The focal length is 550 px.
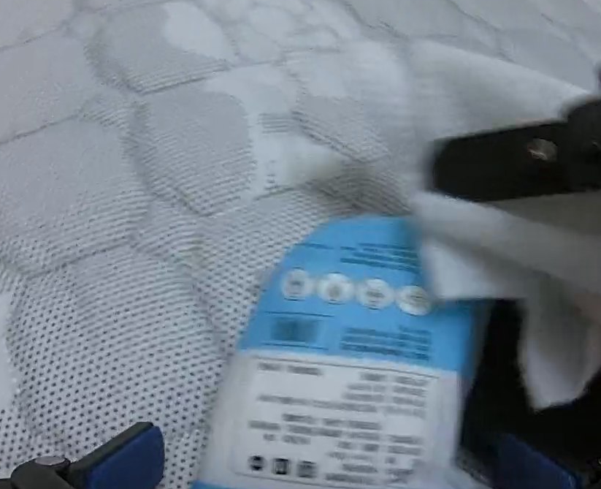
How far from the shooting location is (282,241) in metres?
0.199

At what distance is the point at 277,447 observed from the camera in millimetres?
136

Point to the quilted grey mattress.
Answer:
[95, 121]

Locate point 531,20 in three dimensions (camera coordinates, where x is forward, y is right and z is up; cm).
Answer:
(32.1, 15.0, 15.3)

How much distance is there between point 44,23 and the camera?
0.843ft

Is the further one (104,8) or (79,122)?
(104,8)

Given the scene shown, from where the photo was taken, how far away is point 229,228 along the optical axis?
0.658 feet

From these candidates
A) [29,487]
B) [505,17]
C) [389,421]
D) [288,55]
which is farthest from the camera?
[505,17]

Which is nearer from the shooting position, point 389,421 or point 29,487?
point 29,487

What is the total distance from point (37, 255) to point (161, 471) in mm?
97

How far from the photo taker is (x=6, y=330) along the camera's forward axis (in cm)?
16.8

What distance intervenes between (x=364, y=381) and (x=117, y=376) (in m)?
0.080

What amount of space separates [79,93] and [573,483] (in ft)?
0.783

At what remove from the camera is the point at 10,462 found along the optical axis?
14.5 cm

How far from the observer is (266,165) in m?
0.218

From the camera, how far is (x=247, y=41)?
26.1 cm

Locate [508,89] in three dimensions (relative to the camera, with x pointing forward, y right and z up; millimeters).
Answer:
(141, 57, 44)

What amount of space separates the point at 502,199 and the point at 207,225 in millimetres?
110
